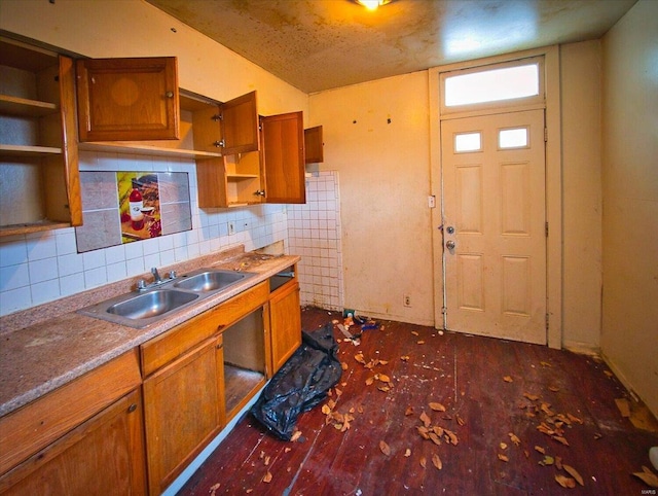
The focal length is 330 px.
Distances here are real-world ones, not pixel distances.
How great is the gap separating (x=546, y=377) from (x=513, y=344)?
54 centimetres

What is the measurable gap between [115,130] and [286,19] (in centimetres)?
134

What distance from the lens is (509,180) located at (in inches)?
116

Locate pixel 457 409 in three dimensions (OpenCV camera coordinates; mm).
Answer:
(857, 1078, 2188)

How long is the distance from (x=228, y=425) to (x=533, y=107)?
3385 millimetres

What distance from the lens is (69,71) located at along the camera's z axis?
4.79 ft

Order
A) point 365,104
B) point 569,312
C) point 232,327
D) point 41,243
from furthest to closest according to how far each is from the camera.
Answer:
point 365,104 > point 569,312 > point 232,327 > point 41,243

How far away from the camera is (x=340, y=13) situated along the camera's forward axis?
2094 millimetres

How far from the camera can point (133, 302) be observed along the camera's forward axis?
1.84 m

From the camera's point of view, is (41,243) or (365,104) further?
(365,104)

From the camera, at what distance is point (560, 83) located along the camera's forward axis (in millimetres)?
2711

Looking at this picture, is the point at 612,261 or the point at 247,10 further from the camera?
the point at 612,261

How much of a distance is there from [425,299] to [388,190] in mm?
1212

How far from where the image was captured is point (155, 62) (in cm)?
160

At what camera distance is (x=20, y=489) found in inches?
39.0

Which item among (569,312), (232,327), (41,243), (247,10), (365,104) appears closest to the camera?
(41,243)

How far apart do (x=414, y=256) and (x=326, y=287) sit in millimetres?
1128

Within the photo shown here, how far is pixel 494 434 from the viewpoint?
1.95m

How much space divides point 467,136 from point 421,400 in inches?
91.9

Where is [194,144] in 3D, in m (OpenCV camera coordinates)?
(-1.00, -0.77, 2.44)

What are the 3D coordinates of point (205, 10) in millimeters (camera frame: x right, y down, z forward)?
(-768, -1469, 2025)

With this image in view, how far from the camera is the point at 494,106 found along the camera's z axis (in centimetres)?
292

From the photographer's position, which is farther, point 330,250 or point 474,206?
point 330,250
